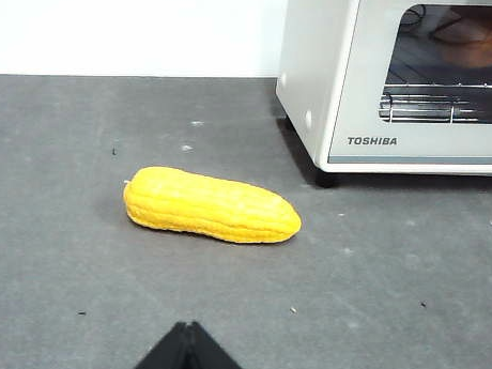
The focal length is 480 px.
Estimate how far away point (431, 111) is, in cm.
39.0
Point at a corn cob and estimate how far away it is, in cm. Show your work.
Location: (211, 204)
Opposite edges: (123, 191), (302, 222)
Span in the image = √((302 − 123)² + (222 − 191)²) = 182 px
Actual span ≈ 13.7 cm
Depth = focal length × actual span / span in the image = 480 × 13.7 / 182 = 36.1 cm
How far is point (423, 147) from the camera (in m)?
0.407
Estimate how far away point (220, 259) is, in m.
0.349
